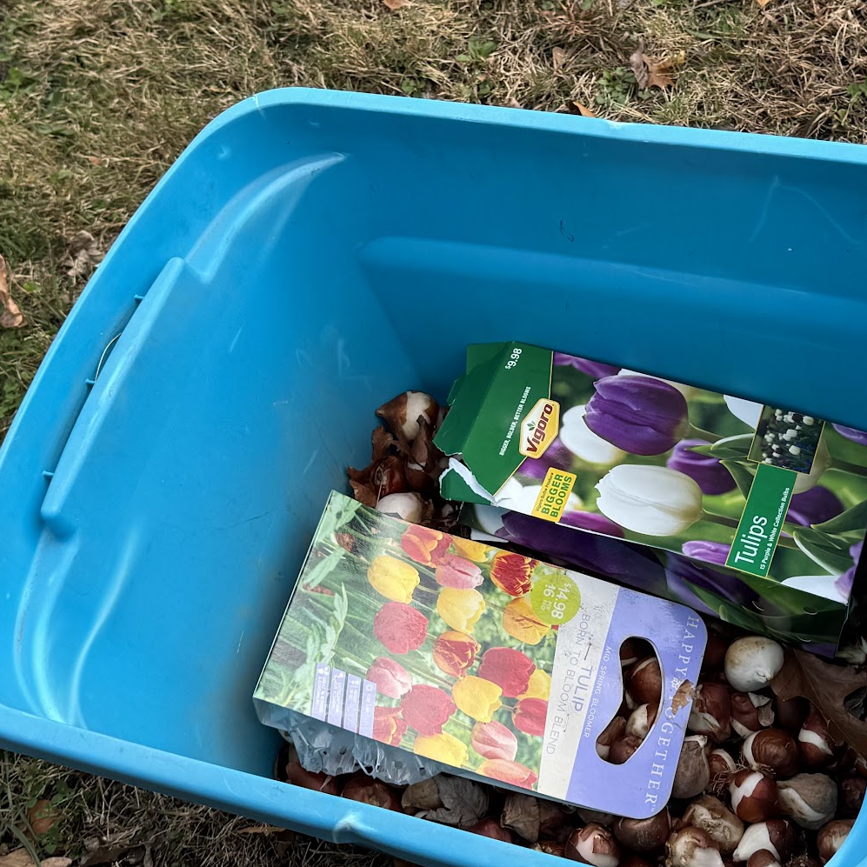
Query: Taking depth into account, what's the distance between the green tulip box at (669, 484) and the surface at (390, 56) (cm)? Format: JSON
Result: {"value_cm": 49.1}
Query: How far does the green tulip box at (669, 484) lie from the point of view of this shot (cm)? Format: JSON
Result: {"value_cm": 87.6}
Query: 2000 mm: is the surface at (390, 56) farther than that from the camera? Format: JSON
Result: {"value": false}
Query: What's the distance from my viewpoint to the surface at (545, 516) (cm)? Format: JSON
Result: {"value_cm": 87.9}
